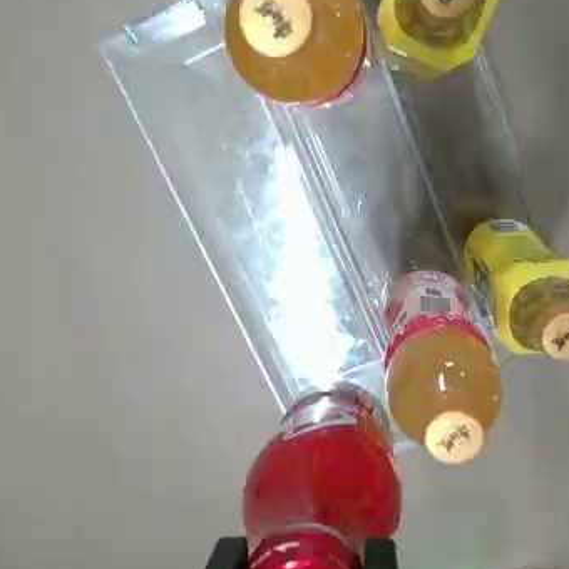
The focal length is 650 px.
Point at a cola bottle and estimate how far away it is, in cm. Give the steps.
Location: (323, 481)
Opposite edges: (247, 528), (393, 532)
Apparent span = √((393 − 247)² + (532 − 528)²) = 146 px
Real span ≈ 4.1 cm
Distance from the camera = focal length × real span / apparent span = 650 × 4.1 / 146 = 18.3 cm
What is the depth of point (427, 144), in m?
0.542
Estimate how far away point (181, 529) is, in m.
0.703
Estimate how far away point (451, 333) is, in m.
0.375
